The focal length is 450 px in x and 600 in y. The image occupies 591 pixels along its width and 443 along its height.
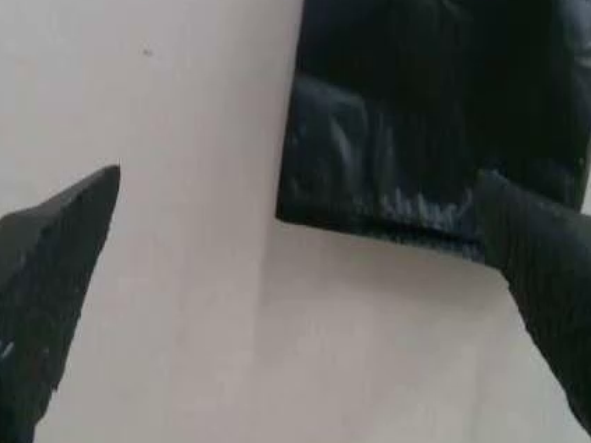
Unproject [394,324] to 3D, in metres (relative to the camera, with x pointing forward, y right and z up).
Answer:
(0.518, 0.109, -0.085)

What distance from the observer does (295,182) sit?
1.362 feet

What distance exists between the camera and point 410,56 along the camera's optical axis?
0.415 meters

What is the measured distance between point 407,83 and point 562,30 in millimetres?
152

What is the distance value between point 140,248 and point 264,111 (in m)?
0.164

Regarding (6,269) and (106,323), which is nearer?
(6,269)

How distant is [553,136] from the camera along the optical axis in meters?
0.454

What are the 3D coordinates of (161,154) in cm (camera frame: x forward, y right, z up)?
(43.8, -13.3, 5.0)

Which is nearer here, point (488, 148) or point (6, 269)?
point (6, 269)

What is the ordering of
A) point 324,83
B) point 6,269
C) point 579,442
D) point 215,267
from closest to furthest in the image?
point 6,269
point 324,83
point 215,267
point 579,442

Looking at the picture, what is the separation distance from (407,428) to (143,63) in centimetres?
42.1

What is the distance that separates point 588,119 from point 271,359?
367 mm

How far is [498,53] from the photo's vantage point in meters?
0.425

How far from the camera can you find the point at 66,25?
39.9 centimetres

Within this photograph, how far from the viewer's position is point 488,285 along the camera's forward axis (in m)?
0.528

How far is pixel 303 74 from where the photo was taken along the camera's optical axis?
1.311 feet

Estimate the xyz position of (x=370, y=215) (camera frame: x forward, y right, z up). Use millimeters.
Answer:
(431, 70, 4)

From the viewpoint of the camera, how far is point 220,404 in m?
0.501

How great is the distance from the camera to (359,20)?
398 mm

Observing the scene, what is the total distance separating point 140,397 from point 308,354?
0.606ft

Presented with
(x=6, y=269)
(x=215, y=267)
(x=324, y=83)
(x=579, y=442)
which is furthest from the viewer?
(x=579, y=442)

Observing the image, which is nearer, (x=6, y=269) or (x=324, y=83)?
(x=6, y=269)

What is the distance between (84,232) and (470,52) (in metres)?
0.400
